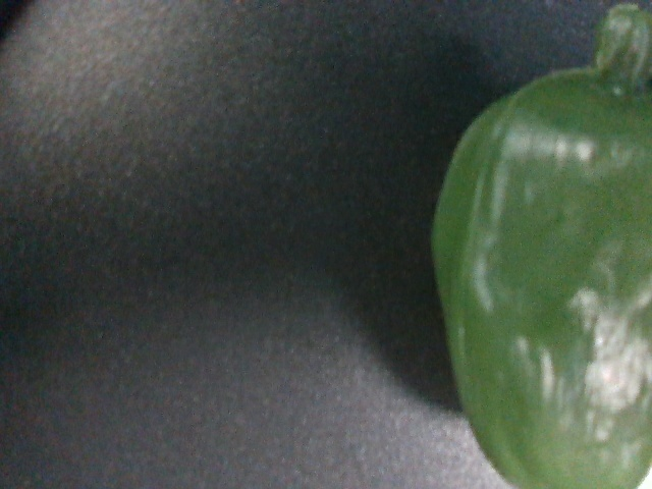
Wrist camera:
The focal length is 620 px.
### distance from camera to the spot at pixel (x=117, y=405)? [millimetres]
113 millimetres.

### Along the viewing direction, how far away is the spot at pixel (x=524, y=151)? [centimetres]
7.2 centimetres.

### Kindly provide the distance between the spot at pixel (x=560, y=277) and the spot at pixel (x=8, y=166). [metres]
0.097 metres.

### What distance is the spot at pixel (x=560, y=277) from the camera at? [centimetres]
7.0 centimetres.

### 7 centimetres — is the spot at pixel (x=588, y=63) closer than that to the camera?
No.

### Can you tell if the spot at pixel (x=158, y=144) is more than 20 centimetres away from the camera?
No.

